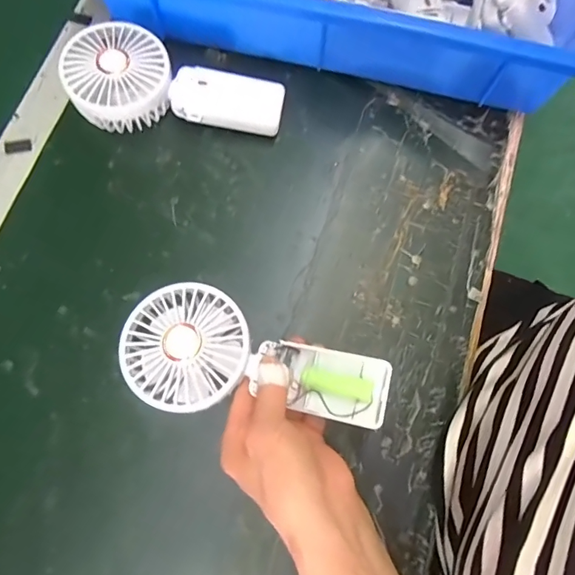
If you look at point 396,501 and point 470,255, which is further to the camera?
point 470,255

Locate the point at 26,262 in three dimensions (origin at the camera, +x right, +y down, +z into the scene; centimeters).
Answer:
(-20.8, -2.0, 35.2)

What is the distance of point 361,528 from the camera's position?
0.832 feet

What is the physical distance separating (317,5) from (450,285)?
242mm

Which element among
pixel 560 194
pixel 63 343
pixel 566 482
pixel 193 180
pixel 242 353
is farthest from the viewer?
pixel 560 194

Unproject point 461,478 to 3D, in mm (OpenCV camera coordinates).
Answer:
(116, 127, 295)

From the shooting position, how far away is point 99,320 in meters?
0.34

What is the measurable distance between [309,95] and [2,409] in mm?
361

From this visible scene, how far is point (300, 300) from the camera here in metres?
0.35

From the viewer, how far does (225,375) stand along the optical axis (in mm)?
291

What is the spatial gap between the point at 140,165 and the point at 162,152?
0.02 metres

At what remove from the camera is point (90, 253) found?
0.36 meters

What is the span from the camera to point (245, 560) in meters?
0.30

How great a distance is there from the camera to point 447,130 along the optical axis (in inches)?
15.60

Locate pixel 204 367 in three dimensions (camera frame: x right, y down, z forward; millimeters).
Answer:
(-55, 53, 292)

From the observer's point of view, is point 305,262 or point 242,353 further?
point 305,262

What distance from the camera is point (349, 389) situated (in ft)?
0.97

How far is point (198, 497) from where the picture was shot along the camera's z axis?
0.31m

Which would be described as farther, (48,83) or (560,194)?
(560,194)

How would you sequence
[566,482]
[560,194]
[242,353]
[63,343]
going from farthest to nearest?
[560,194]
[63,343]
[242,353]
[566,482]

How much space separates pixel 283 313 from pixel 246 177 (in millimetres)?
126

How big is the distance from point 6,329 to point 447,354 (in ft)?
1.12

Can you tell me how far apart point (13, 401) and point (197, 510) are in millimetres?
158
